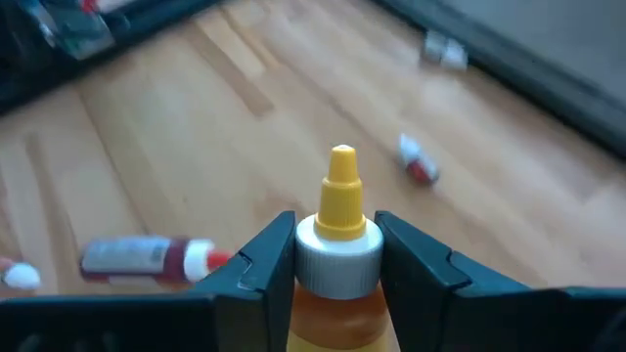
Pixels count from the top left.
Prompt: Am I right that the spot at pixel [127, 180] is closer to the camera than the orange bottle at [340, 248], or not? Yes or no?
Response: No.

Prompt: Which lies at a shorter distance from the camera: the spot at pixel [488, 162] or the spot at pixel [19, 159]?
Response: spot at pixel [488, 162]

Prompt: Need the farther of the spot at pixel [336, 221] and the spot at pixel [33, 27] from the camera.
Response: spot at pixel [33, 27]

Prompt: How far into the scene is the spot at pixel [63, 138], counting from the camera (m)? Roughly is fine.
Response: 0.34

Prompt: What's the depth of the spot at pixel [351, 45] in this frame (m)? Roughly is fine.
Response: 0.37

